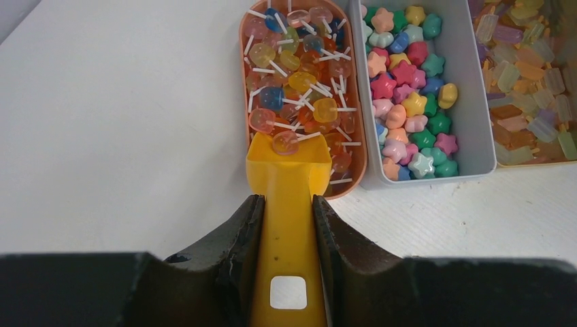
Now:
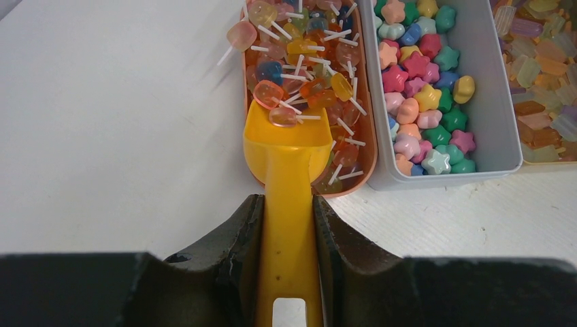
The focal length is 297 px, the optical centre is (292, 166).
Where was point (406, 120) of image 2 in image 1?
[394, 125]
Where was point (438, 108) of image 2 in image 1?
[424, 113]
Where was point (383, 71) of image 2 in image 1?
[372, 79]
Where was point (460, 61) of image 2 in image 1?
[445, 67]
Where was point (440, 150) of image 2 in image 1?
[425, 153]
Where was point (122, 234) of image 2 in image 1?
[136, 234]
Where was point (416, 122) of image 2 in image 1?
[403, 127]
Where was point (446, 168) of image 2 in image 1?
[430, 170]
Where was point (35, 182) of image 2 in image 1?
[53, 189]
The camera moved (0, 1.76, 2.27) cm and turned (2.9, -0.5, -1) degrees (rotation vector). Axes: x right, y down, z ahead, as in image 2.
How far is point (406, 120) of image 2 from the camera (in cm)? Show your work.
Same point in image 1: (394, 125)
Lens distortion: small
With the camera's turn undone = (394, 125) rotated by (-2.9, 0.5, 1) degrees = (397, 142)
Parallax in y = 142 - 120 = 22 px
Pixels from centre = 142 - 166 = -24 px
Depth = (focal length * move down - pixels from centre * move ahead) / parallax = (297 * 1.76 - (-24) * 2.27) / 22 = (522.72 - (-54.48)) / 22 = 577.2 / 22 = 26.2 cm
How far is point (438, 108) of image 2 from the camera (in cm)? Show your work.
Same point in image 1: (424, 113)
Lens distortion: small
With the camera's turn undone = (424, 113) rotated by (-2.9, 0.5, 1) degrees = (427, 131)
Parallax in y = 131 - 108 = 23 px
Pixels from centre = 131 - 166 = -35 px
Depth = (focal length * move down - pixels from centre * move ahead) / parallax = (297 * 1.76 - (-35) * 2.27) / 23 = (522.72 - (-79.45)) / 23 = 602.17 / 23 = 26.2 cm
